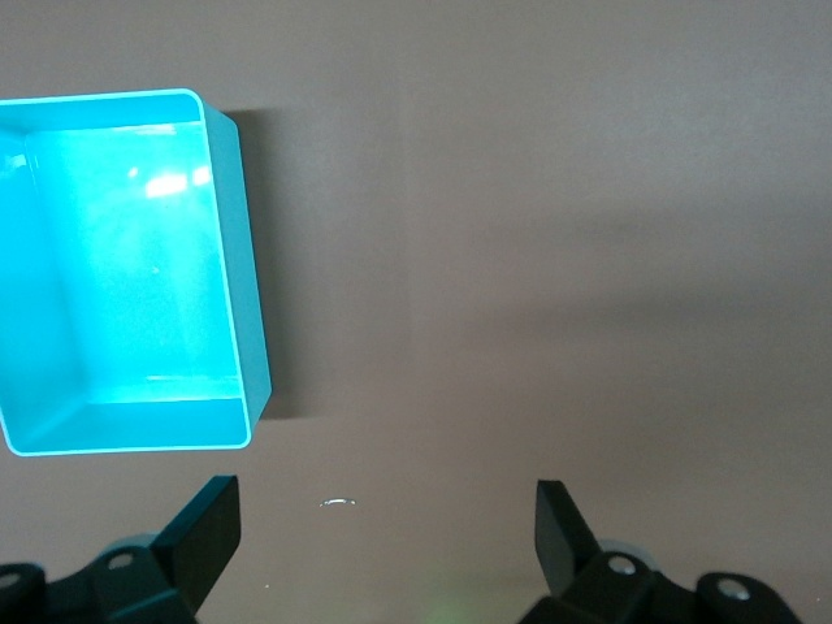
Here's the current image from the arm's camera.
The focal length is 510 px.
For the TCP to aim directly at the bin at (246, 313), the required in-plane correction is 165 millimeters to the left and 36 millimeters up.
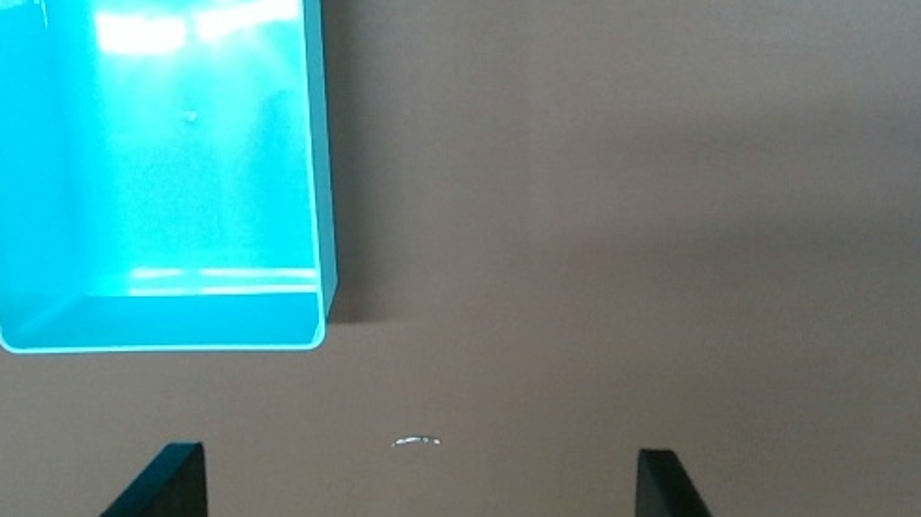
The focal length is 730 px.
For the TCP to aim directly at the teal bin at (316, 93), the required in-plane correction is 101 millimeters to the left and 117 millimeters up.
